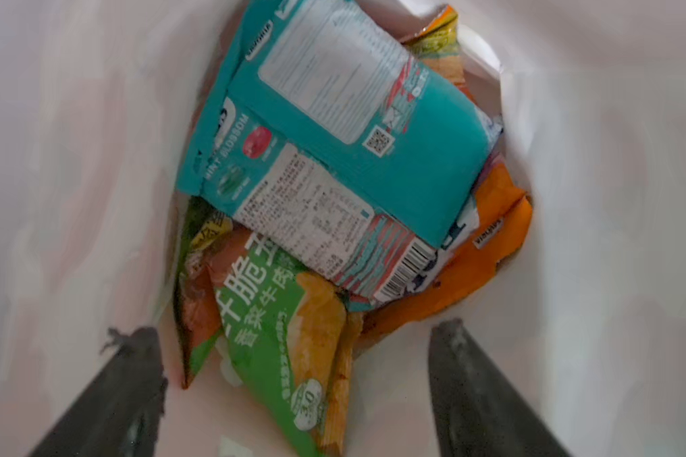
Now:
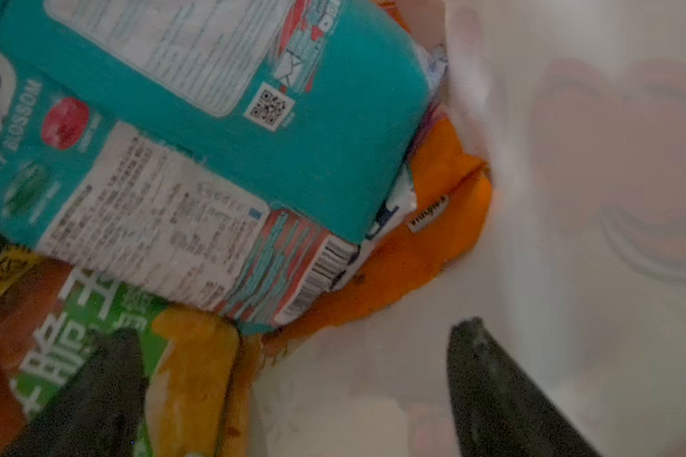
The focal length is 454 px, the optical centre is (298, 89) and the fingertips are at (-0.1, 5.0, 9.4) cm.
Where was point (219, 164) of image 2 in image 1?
[344, 177]
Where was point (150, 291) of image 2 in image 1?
[296, 255]
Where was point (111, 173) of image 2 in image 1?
[279, 175]
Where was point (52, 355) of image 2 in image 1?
[241, 280]
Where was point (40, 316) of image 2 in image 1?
[235, 256]
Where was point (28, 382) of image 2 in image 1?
[226, 294]
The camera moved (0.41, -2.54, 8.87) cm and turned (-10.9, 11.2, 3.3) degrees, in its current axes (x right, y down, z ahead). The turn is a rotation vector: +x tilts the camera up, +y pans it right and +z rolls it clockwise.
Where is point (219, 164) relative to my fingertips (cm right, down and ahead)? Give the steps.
In image 1: (344, 177)
Lens distortion: small
Corrected for the turn = (344, 177) rotated by (10.9, -11.2, -3.3) degrees = (257, 89)
Disparity in y = 89 − 164 = -75 px
Pixels from centre = 89 − 89 = 0 px
Depth = (focal length × move down − pixels from centre × move ahead) / disparity = (454 × (-2.54) − 0 × 8.87) / (-75) = (-1153.16 − 0) / (-75) = -1153.16 / (-75) = 15.4 cm
Right of the camera = (x − centre x) × depth / focal length = (219 − 298) × 15.4 / 454 = -2.7 cm
Down from the camera = (y − centre y) × depth / focal length = (164 − 89) × 15.4 / 454 = 2.5 cm
From the fingertips = (right, down, depth) − fingertips = (-2.7, 2.5, 15.4) − (-0.1, 5.0, 9.4) = (-2.6, -2.5, 6.0) cm
Between the fingers? no
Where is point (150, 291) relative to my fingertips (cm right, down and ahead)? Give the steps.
In image 1: (296, 255)
Lens distortion: small
Corrected for the turn = (296, 255) rotated by (10.9, -11.2, -3.3) degrees = (215, 167)
Disparity in y = 167 − 291 = -124 px
Pixels from centre = 167 − 89 = 78 px
Depth = (focal length × move down − pixels from centre × move ahead) / disparity = (454 × (-2.54) − 78 × 8.87) / (-124) = (-1153.16 − 691.86) / (-124) = -1845.02 / (-124) = 14.9 cm
Right of the camera ≈ -4.8 cm
Down from the camera ≈ 6.2 cm
From the fingertips = (right, down, depth) − fingertips = (-4.8, 6.2, 14.9) − (-0.1, 5.0, 9.4) = (-4.7, 1.2, 5.5) cm
Between the fingers? no
